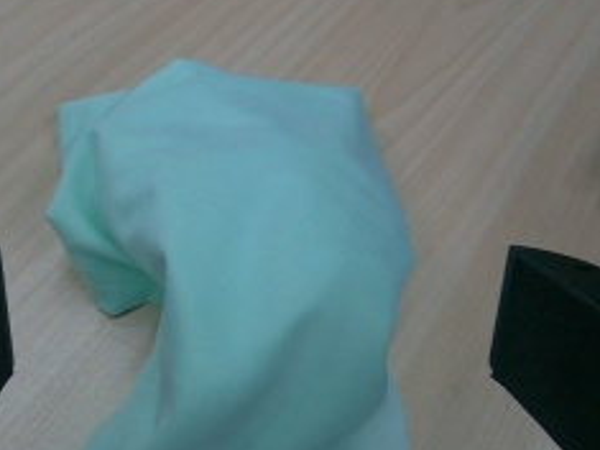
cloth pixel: [241, 259]
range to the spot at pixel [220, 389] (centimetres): 11
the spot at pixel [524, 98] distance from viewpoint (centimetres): 27
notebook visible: No.
